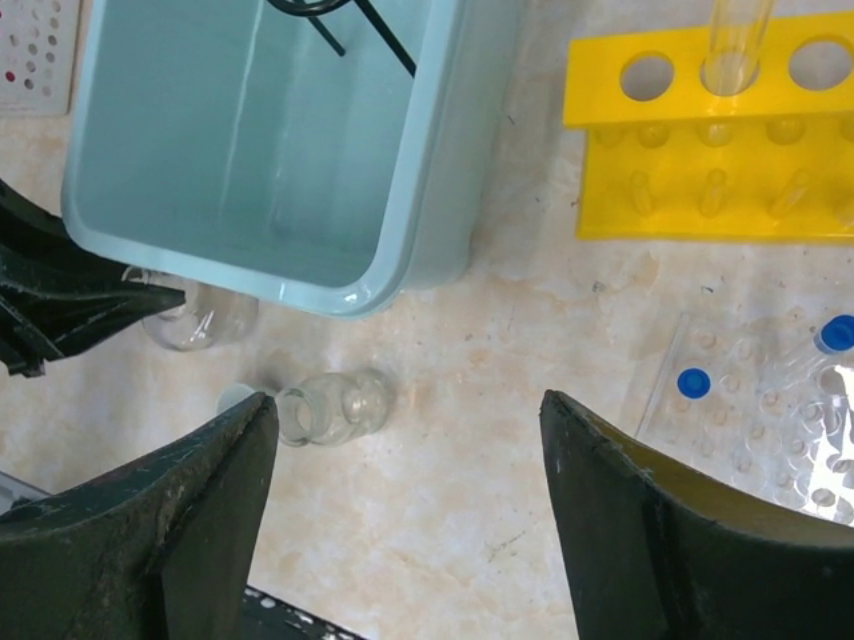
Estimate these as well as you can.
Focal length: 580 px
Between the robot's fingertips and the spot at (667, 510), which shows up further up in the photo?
the robot's fingertips

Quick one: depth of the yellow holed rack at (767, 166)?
29 cm

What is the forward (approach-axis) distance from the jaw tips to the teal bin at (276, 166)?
29 cm

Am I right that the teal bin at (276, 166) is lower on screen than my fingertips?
no

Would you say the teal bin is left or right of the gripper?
left

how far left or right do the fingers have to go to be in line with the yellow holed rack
right by 18 cm

